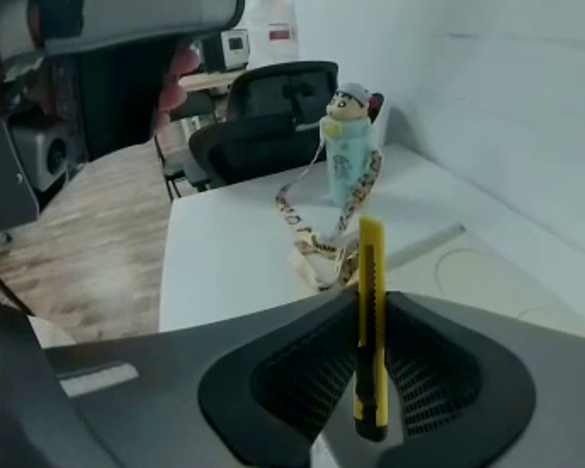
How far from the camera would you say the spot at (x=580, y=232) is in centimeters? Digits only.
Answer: 22.8
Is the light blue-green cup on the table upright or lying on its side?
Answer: The cup is standing upright on the table.
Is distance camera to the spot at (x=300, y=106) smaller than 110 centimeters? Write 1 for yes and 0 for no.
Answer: 1
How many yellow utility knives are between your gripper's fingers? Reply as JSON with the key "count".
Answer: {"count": 1}
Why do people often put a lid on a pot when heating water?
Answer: A lid keeps heat and steam in, so the water boils sooner.
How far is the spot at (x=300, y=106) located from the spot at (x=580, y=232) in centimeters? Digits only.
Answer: 56.0
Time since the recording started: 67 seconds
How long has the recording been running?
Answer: 67 seconds
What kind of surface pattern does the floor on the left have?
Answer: Wood-grain planks
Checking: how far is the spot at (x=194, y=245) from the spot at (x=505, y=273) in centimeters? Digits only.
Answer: 44.4
